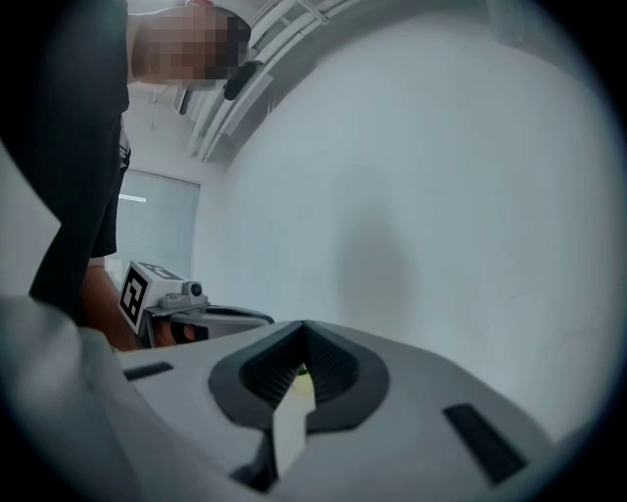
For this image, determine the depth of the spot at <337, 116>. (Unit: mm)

571 mm

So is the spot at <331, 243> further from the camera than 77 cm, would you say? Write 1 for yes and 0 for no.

0

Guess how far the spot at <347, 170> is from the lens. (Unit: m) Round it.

0.53 m

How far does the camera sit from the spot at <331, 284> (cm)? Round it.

53 cm

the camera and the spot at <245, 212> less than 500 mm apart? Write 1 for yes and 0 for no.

0

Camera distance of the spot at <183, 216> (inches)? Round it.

54 in

